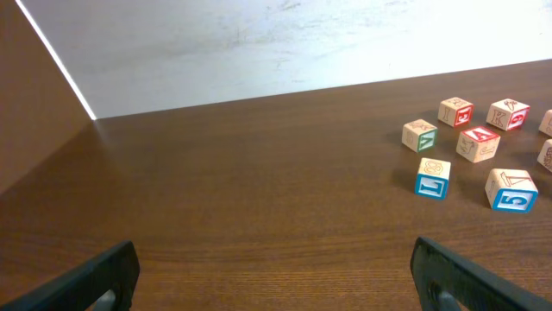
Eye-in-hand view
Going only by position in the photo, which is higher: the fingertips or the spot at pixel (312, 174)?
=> the spot at pixel (312, 174)
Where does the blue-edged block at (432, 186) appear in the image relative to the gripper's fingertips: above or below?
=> above
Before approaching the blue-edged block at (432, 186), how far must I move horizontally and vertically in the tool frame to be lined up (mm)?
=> 170 millimeters right; 90 millimeters down
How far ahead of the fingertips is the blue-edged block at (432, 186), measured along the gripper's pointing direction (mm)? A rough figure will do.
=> 187 millimeters
